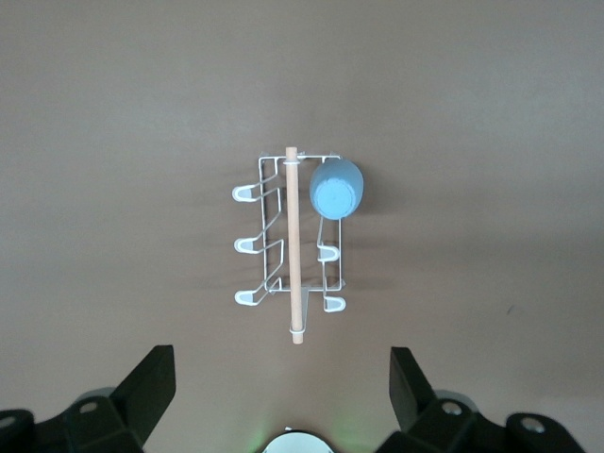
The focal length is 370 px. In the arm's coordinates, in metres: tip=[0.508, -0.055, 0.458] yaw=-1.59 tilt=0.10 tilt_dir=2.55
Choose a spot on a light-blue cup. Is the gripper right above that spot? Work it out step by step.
Light-blue cup: at (336, 183)
Spot straight below the gripper: (314, 219)
Offset right in the picture ~ 0.032 m
Offset up in the picture ~ 0.069 m
Picture right, in the arm's axes = (cos(yaw), sin(yaw)) = (cos(-1.59), sin(-1.59)) = (-0.019, -1.000)
Picture up, in the arm's axes = (-sin(yaw), cos(yaw)) = (1.000, -0.019)
Move = offset right * picture right + offset up * picture up = 0.032 * (-0.019, -1.000) + 0.069 * (1.000, -0.019) = (0.068, -0.033) m
New position = tip + move = (0.508, -0.055) + (0.068, -0.033) = (0.576, -0.088) m
Distance to move = sqrt(0.068**2 + (-0.033)**2) = 0.076 m
Lined up (within 0.02 m)? 0.076 >= 0.02, so no
